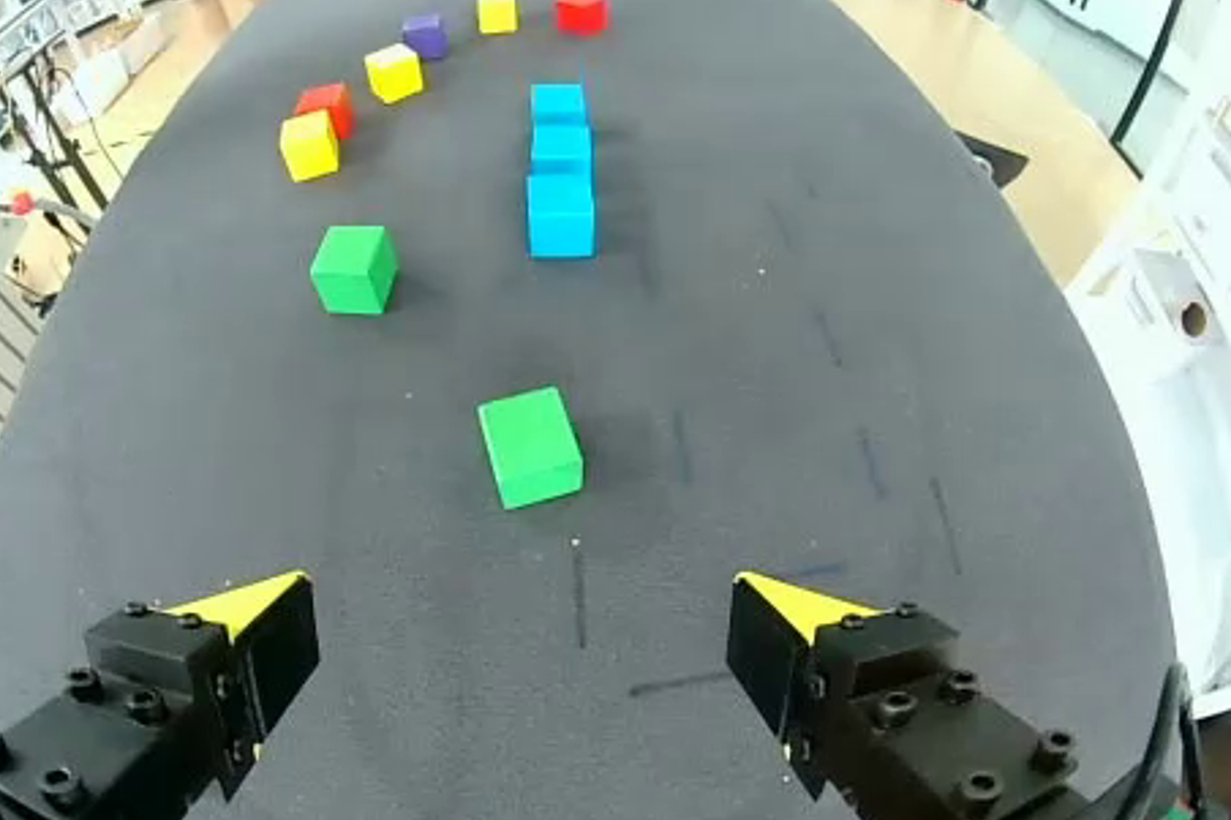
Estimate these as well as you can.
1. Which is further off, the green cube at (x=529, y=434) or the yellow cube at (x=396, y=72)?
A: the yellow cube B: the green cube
A
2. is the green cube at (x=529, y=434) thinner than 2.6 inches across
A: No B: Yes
B
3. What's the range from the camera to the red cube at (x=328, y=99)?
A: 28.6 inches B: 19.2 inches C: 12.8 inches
C
